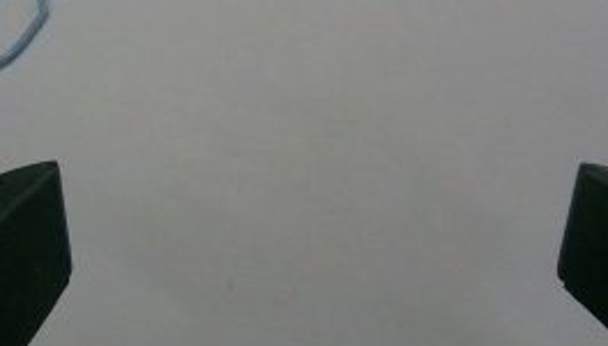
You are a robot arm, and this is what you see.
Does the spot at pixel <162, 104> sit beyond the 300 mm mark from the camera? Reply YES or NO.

NO

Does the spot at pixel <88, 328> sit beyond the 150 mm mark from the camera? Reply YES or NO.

YES

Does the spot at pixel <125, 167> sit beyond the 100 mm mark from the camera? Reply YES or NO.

YES

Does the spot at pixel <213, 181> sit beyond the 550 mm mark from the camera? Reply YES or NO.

NO

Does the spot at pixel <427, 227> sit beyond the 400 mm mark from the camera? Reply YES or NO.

NO

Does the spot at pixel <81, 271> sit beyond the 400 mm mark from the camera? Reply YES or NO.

NO

